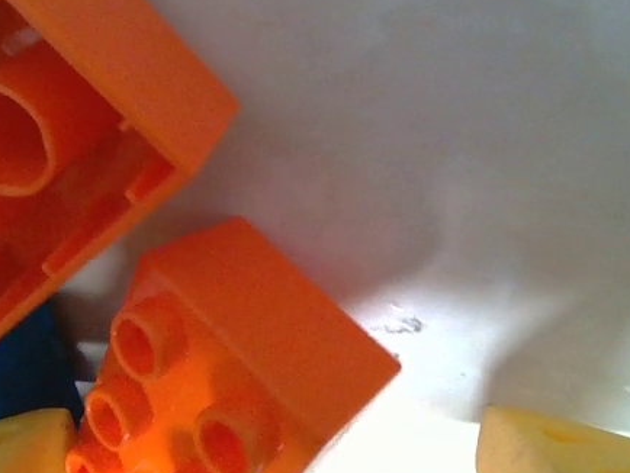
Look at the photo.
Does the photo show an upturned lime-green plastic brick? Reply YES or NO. NO
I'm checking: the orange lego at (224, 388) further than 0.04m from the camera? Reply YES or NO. YES
